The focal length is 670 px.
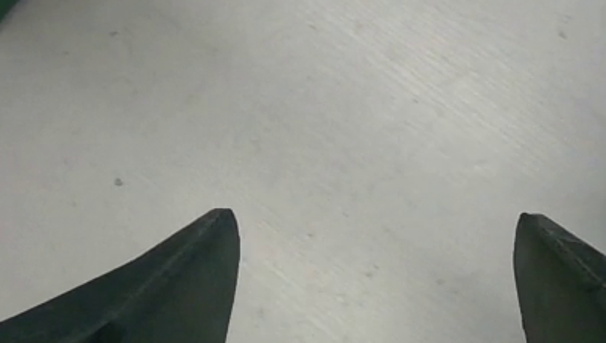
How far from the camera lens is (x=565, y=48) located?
30.7cm

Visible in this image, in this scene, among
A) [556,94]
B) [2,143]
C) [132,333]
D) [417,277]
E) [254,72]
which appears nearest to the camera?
[132,333]

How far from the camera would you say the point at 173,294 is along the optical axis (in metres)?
0.108

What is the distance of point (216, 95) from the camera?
37.5cm

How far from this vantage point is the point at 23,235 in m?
0.417

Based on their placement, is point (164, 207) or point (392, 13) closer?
point (392, 13)

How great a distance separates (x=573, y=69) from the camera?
30.6 centimetres

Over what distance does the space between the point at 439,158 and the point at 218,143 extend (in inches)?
4.85

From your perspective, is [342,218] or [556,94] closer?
[556,94]

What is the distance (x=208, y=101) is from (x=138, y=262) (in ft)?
0.887

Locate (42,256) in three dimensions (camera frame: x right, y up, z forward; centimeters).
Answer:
(-15.0, -4.9, 41.1)

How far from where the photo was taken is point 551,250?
0.370ft

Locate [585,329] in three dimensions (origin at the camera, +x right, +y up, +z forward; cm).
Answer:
(4.1, -2.3, 9.4)

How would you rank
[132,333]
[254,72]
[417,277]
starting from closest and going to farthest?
1. [132,333]
2. [417,277]
3. [254,72]

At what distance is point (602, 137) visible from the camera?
30.0 centimetres

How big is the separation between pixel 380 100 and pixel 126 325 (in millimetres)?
265

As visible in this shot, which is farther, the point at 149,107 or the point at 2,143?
the point at 2,143

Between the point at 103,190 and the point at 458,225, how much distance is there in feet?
0.671

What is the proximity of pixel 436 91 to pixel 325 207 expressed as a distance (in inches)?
3.29

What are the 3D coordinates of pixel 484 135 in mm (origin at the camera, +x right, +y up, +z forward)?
(90, 18, 321)

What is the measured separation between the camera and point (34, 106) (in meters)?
0.418

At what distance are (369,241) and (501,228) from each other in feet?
0.220

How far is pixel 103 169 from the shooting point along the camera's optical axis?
1.309 feet
